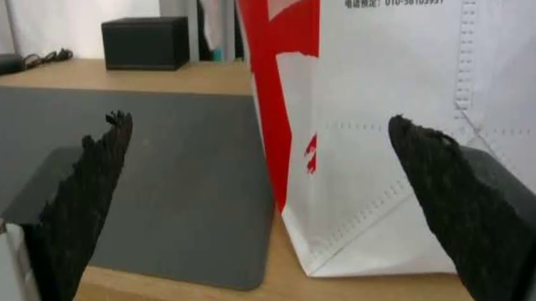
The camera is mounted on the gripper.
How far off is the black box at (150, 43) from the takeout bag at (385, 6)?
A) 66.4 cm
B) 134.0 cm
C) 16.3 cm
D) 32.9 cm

A)

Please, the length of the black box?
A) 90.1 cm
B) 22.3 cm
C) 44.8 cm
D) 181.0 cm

B)

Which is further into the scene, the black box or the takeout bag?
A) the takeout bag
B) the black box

B)

